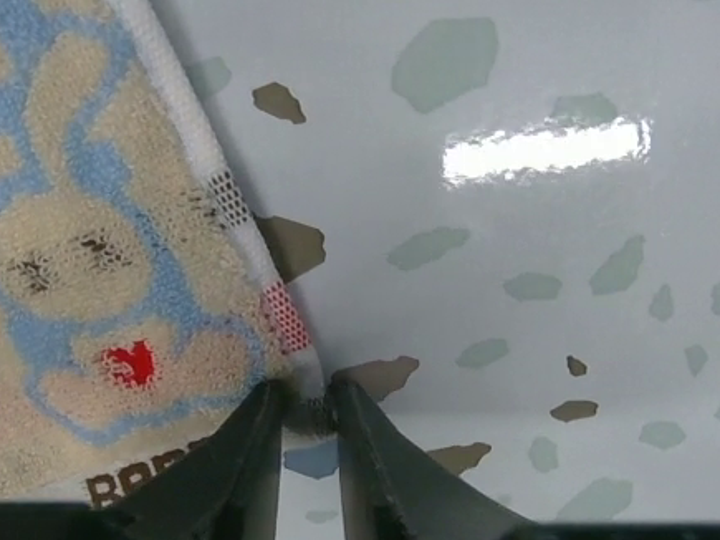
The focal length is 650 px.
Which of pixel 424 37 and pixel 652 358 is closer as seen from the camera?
pixel 424 37

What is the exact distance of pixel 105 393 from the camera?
0.140 metres

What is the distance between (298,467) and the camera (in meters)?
0.162

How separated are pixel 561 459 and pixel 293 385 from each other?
0.070 metres

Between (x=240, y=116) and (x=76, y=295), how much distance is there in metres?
0.049

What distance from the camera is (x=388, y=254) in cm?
13.5

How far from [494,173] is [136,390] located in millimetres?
88

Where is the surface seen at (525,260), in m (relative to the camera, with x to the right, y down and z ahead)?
(0.034, -0.002, 0.137)

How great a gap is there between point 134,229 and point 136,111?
22mm

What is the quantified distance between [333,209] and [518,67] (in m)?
0.042

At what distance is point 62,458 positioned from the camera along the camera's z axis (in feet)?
0.484

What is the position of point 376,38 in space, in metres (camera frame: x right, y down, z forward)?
(0.003, -0.040, 0.117)

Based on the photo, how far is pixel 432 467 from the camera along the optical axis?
93 millimetres

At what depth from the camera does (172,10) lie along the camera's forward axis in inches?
4.49

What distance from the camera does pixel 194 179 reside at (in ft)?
0.402

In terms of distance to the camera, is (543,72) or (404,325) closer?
(543,72)

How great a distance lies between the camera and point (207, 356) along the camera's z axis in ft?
0.449

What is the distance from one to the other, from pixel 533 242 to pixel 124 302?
8.4 centimetres

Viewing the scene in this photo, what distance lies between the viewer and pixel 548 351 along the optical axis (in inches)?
5.78

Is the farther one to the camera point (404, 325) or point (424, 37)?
point (404, 325)

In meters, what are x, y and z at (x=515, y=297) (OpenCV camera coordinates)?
(0.033, 0.006, 0.140)
